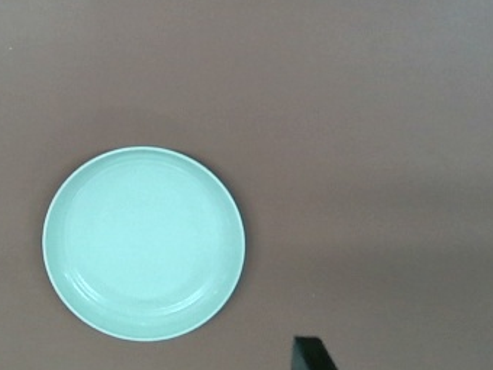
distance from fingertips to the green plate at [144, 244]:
0.406 meters
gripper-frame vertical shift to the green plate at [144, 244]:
down by 0.087 meters
